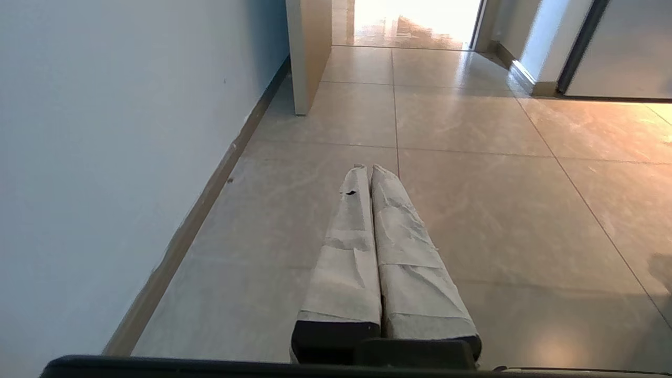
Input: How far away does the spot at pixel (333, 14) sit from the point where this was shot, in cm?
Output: about 284.1 cm
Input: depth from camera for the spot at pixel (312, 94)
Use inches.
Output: about 62.2 in
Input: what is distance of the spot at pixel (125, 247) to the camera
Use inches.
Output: about 28.0 in
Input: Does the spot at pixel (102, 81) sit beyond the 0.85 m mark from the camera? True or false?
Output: false
